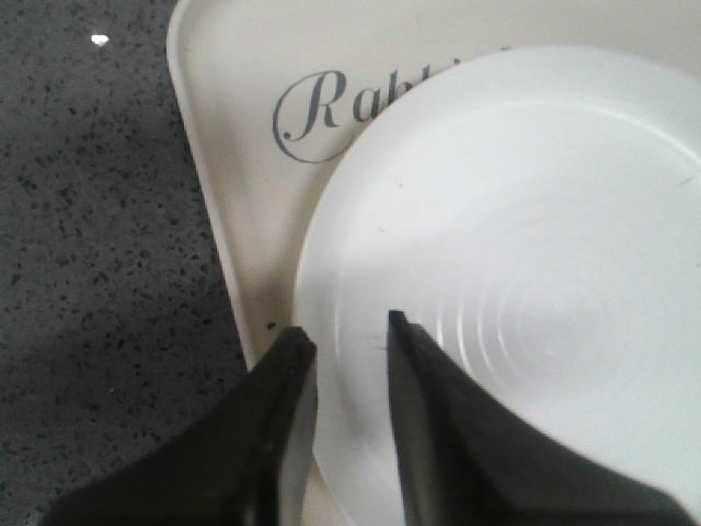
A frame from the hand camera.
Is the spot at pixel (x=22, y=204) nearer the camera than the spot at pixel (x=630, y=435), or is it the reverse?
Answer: The spot at pixel (x=22, y=204) is closest.
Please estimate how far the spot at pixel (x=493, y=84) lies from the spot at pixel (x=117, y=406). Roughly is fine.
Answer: I'd say 0.17 meters.
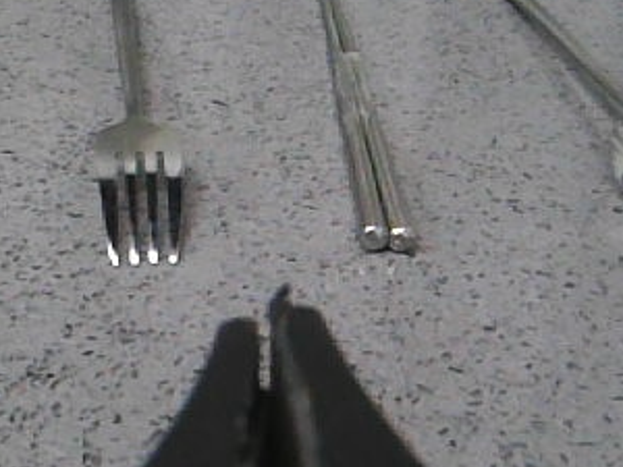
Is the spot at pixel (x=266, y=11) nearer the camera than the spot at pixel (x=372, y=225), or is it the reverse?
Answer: The spot at pixel (x=372, y=225) is closest.
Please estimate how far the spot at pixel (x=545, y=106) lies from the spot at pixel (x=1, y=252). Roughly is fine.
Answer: I'd say 0.19 meters.
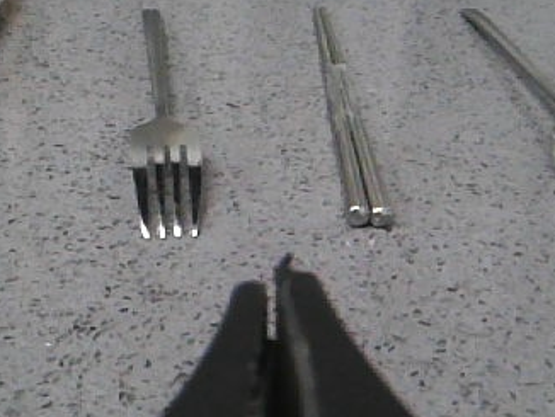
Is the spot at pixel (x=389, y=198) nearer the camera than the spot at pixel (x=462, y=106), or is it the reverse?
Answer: The spot at pixel (x=389, y=198) is closest.
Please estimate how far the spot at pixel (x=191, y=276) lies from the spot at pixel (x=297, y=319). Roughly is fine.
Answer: I'd say 0.15 meters.
